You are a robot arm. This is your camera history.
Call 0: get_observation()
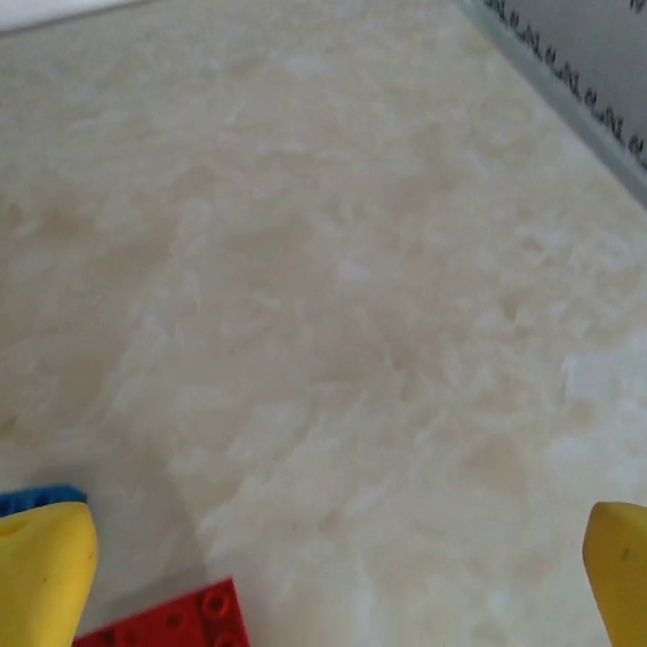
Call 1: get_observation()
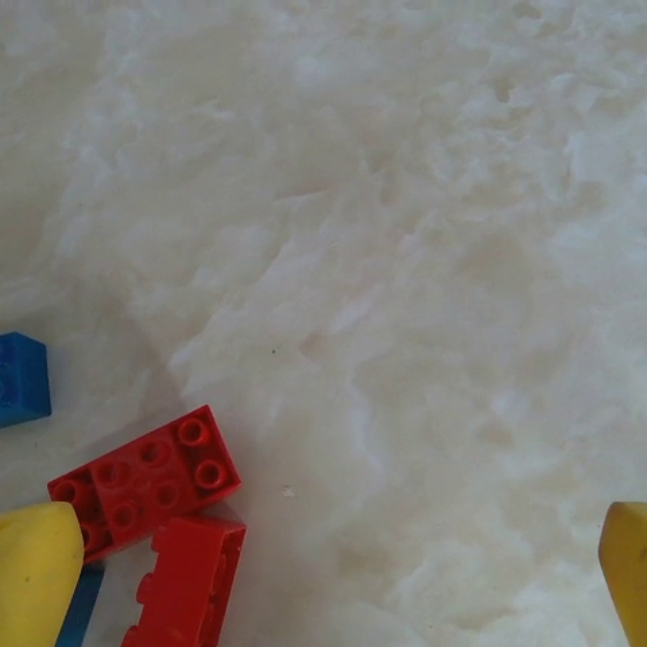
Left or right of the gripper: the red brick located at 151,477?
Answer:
Left, no doubt.
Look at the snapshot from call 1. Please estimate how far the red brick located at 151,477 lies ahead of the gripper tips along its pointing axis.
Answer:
That'd be 2.9 in.
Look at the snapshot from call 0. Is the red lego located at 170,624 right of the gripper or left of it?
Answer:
The red lego located at 170,624? left.
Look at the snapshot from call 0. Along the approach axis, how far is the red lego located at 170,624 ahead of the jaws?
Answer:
2.5 in in the pointing direction.
